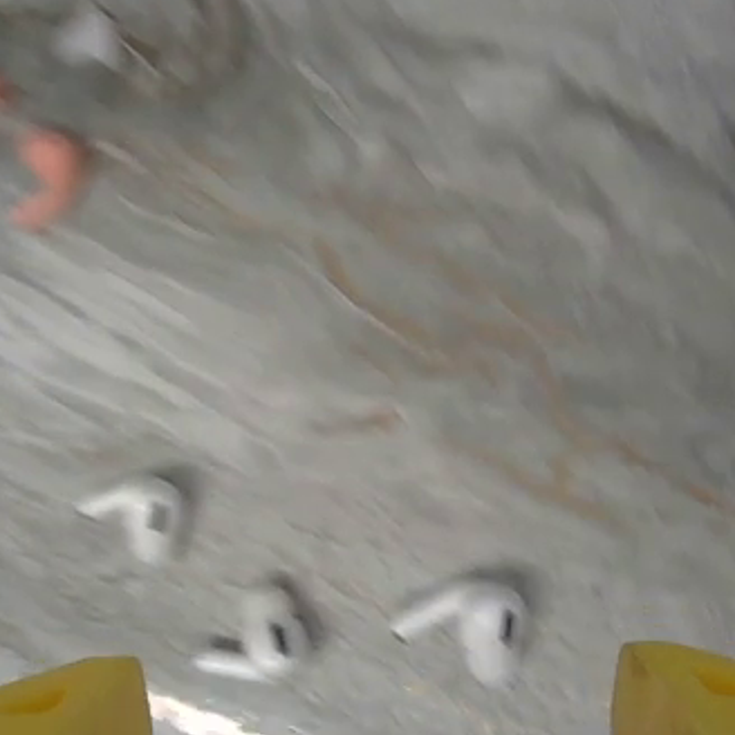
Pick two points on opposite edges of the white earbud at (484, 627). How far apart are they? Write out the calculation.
Actual size ≈ 2.6 cm
Edge pixels: (427, 596), (523, 649)
Size in pixels = √((523 - 427)² + (649 - 596)²) = 110 px
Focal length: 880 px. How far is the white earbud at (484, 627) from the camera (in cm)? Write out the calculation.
Depth = focal length · actual size / size in pixels = 880 · 2.6 / 110 = 20.8 cm
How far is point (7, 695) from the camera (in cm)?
8.0
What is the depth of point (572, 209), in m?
0.211
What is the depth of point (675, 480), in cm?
19.7
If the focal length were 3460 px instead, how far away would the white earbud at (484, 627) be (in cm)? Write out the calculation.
Depth = focal length · actual size / size in pixels = 3460 · 2.6 / 110 = 81.8 cm
